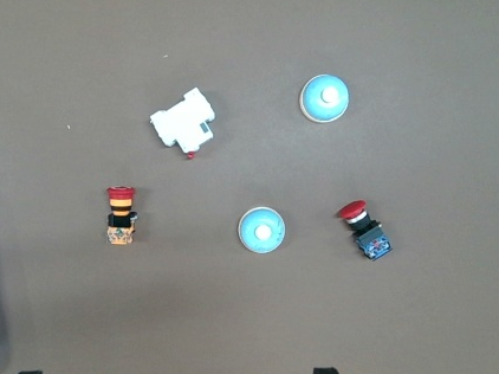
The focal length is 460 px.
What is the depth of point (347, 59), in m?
0.622
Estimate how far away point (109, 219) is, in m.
0.626
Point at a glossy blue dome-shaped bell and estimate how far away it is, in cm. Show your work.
Pixel: (325, 97)
Edges: (300, 98), (348, 98)
Apparent size = 348 - 300 = 48 px
True size ≈ 6.1 cm
Distance from the camera = focal length · true size / apparent size = 460 · 6.1 / 48 = 58.5 cm
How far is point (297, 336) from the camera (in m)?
0.658
